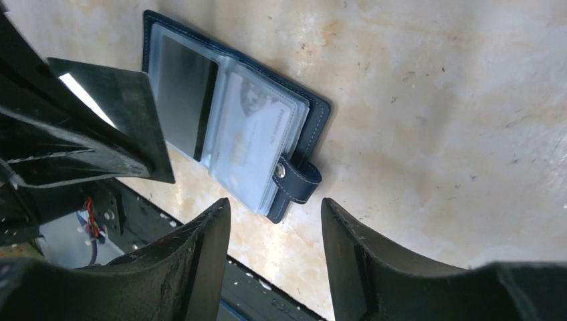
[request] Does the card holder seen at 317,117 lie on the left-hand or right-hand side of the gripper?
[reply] Right
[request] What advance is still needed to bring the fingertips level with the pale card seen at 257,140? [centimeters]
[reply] 5.6 centimeters
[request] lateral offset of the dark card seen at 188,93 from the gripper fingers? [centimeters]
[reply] Left: 6.7 centimeters
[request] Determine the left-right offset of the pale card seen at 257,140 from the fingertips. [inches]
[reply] Left: 0.5 inches
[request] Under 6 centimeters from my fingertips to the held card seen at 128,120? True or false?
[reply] False
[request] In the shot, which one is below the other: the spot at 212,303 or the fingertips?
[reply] The spot at 212,303
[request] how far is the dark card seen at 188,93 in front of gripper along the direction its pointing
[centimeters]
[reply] 9.8 centimeters
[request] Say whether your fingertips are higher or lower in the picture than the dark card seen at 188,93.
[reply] Lower
